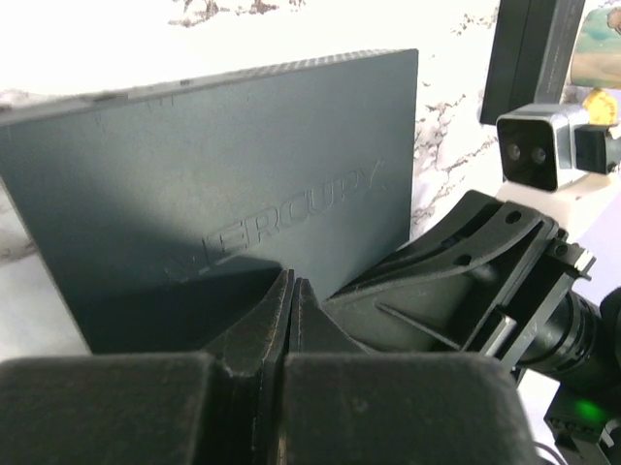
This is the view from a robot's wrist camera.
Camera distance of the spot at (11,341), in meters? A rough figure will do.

approx. 0.11 meters

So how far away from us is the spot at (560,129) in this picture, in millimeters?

approx. 189 millimeters

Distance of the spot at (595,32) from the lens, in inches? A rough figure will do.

approx. 15 inches

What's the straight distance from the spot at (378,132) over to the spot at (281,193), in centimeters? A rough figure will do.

approx. 6 centimeters

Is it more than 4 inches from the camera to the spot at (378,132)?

yes

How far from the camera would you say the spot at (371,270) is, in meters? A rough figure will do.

approx. 0.19 meters

